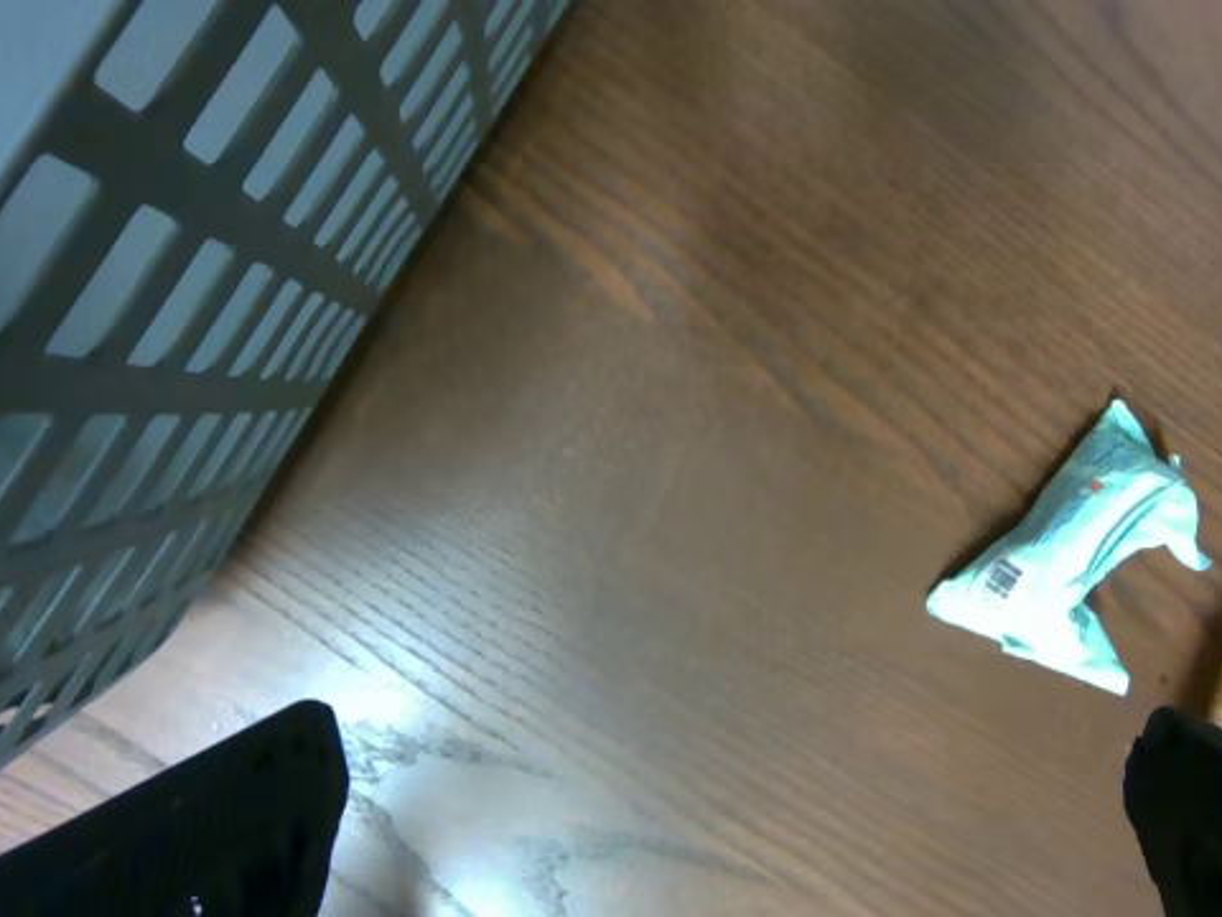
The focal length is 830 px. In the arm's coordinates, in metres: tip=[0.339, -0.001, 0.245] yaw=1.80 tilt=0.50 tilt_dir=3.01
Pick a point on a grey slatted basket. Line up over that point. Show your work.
Grey slatted basket: at (146, 301)
Going straight down, the gripper lands at: (614, 545)
Error right in the picture ~ -0.091 m
Error up in the picture ~ 0.060 m
Picture right, in the arm's axes = (cos(yaw), sin(yaw)) = (cos(1.80), sin(1.80)) = (-0.227, 0.974)
Picture up, in the arm's axes = (-sin(yaw), cos(yaw)) = (-0.974, -0.227)
Move = error right * picture right + error up * picture up = -0.091 * (-0.227, 0.974) + 0.060 * (-0.974, -0.227) = (-0.038, -0.102) m
Goal = tip + move = (0.339, -0.001) + (-0.038, -0.102) = (0.301, -0.103) m
Length of the move = sqrt((-0.038)**2 + (-0.102)**2) = 0.109 m
Lined up to begin with (within 0.02 m)? 0.109 >= 0.02, so no
